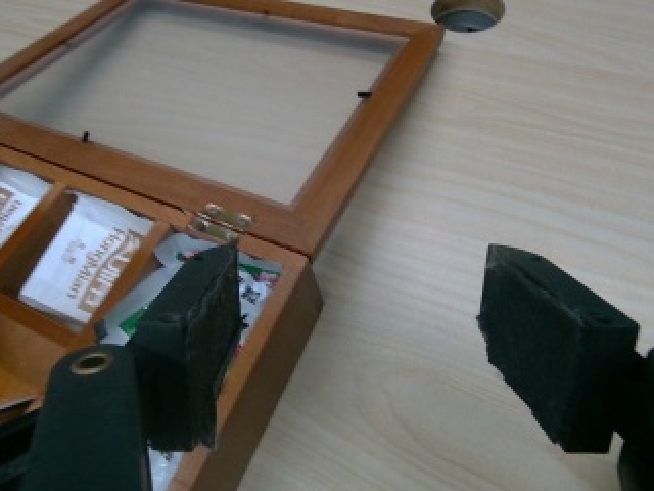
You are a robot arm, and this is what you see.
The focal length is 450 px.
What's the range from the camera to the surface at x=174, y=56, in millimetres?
around 325 millimetres
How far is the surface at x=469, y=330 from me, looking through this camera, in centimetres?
around 20.5 centimetres
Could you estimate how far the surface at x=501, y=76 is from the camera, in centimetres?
around 27.6 centimetres
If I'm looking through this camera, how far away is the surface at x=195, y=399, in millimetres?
around 71 millimetres
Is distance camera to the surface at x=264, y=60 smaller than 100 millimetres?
no
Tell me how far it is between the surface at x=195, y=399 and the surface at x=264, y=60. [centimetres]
around 28.6 centimetres
